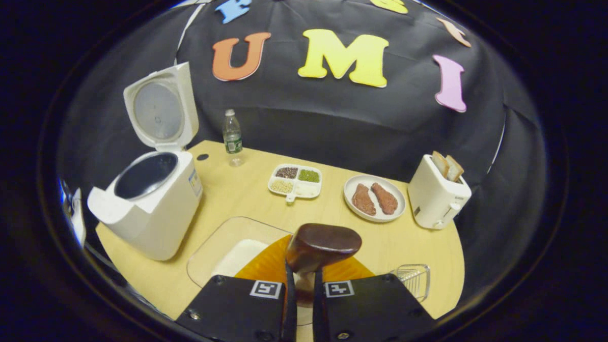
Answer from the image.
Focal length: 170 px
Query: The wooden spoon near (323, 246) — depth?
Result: Around 72 millimeters
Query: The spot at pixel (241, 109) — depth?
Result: Around 683 millimeters
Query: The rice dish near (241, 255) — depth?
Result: Around 255 millimeters
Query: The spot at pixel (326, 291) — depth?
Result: Around 60 millimeters
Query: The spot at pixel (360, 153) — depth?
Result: Around 675 millimeters
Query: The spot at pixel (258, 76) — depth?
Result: Around 591 millimeters
